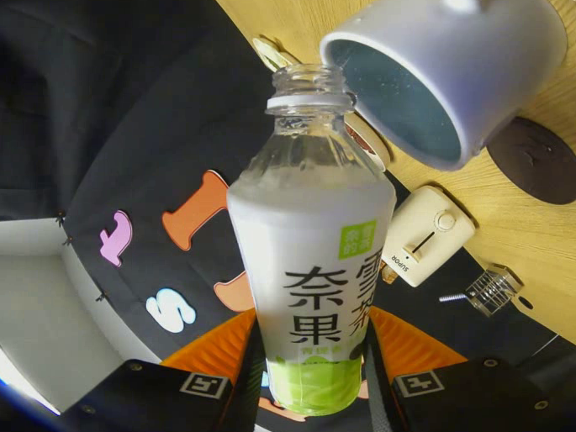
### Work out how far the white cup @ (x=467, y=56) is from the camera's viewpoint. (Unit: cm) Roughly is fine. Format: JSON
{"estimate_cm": 6}

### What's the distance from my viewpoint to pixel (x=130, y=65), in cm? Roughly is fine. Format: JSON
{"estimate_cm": 81}

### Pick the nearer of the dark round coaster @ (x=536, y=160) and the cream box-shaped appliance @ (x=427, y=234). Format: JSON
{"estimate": "dark round coaster"}

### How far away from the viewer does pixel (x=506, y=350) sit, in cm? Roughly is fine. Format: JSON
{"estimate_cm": 56}

